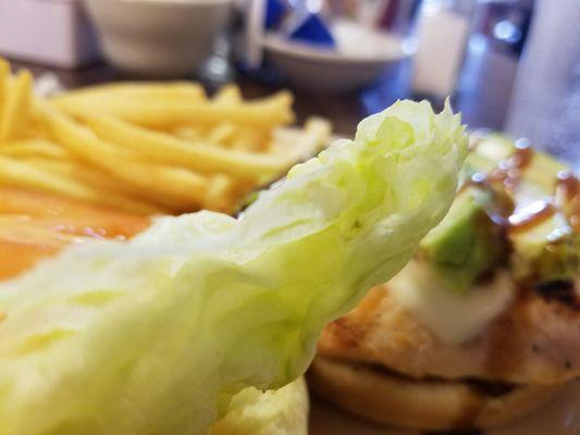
farther target (the white ceramic bowl at (x=335, y=63), the toasted bun at (x=420, y=397)) = The white ceramic bowl
line length the sliced avocado at (x=546, y=234) to the white ceramic bowl at (x=335, y=63) = 33.9 cm
depth reading for the white sauce at (x=451, y=305) = 34.9 cm
